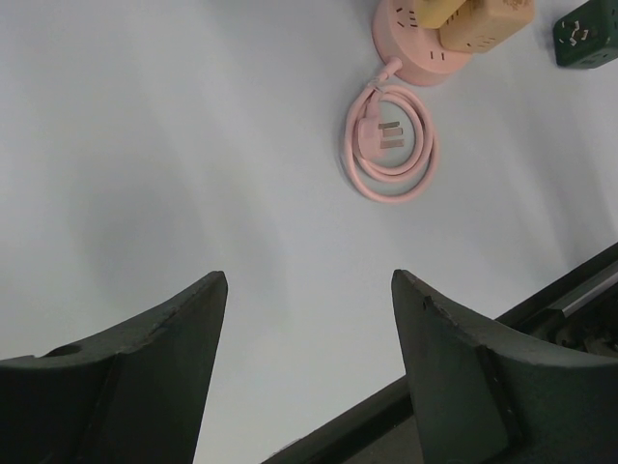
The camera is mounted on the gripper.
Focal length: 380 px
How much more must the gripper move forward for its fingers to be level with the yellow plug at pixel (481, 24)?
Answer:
Around 26.2 cm
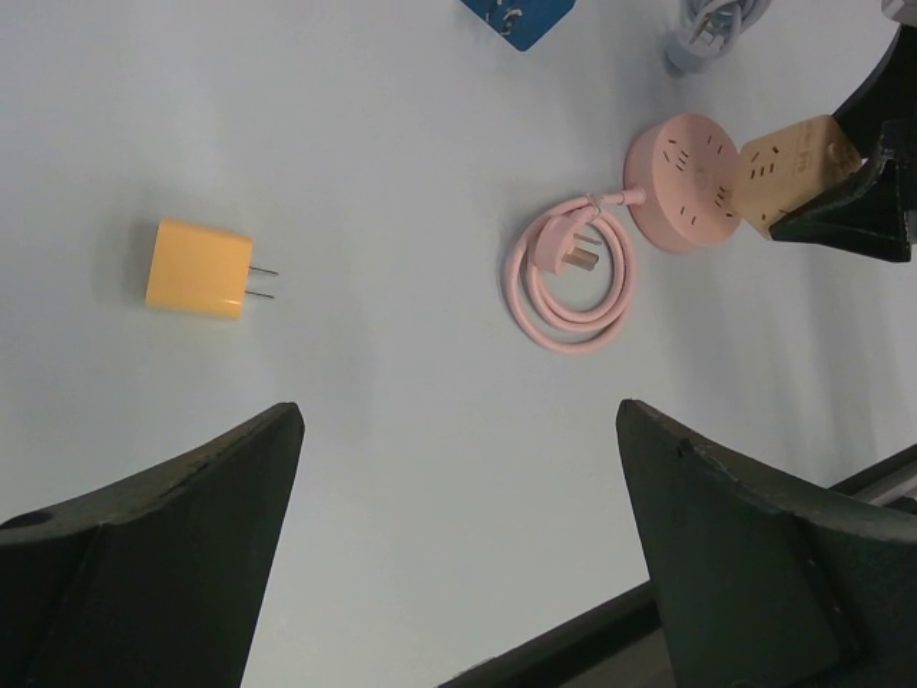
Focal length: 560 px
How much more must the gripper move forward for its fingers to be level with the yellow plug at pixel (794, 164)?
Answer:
Around 23.6 cm
